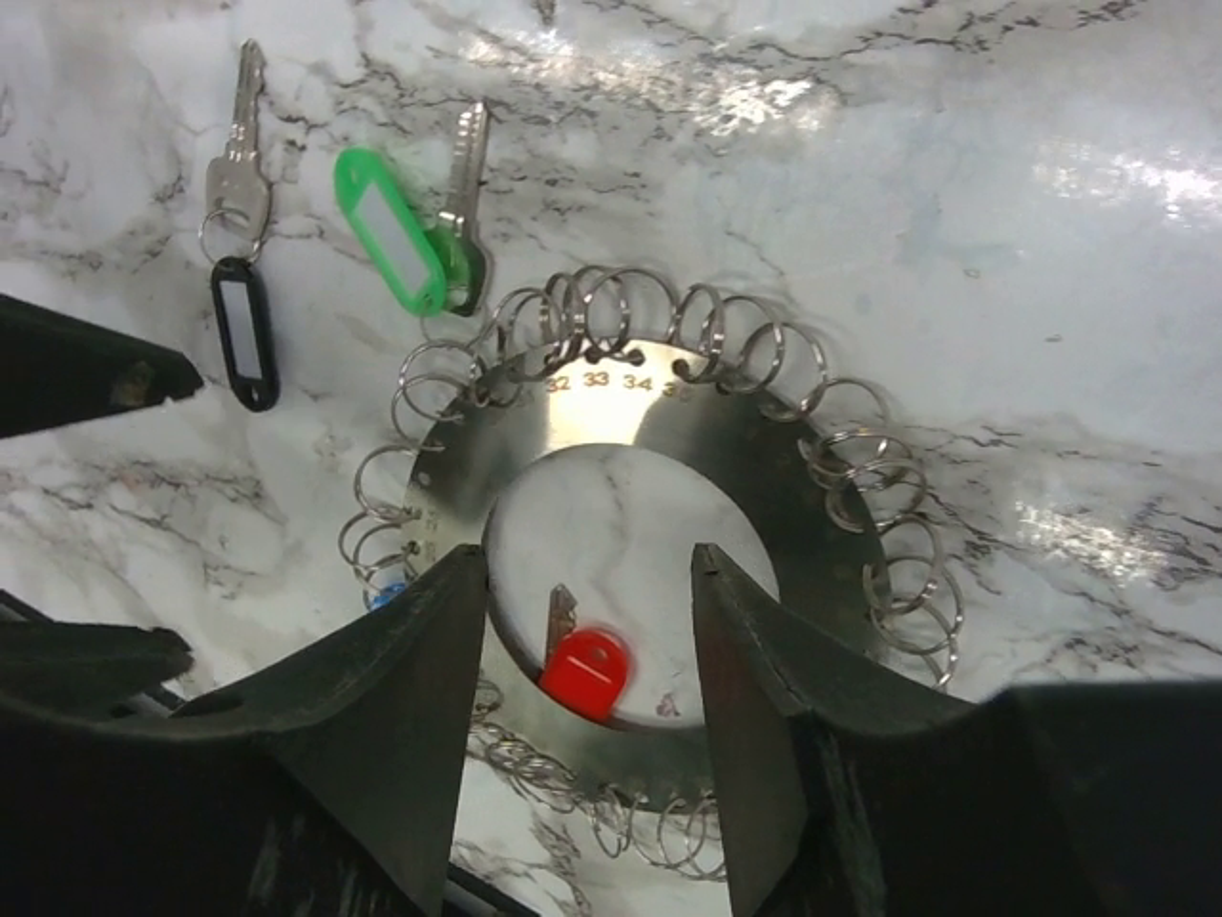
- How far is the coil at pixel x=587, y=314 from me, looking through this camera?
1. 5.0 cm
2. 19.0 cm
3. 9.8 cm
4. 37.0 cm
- 2
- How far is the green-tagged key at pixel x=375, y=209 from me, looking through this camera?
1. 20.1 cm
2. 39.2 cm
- 1
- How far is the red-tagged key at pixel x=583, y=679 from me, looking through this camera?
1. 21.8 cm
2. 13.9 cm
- 1
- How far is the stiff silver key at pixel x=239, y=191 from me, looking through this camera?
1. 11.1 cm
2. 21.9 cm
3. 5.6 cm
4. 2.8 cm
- 2
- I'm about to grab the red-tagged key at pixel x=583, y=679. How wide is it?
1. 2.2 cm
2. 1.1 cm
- 1
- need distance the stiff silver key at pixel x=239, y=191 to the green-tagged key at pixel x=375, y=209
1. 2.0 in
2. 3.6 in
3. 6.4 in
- 1
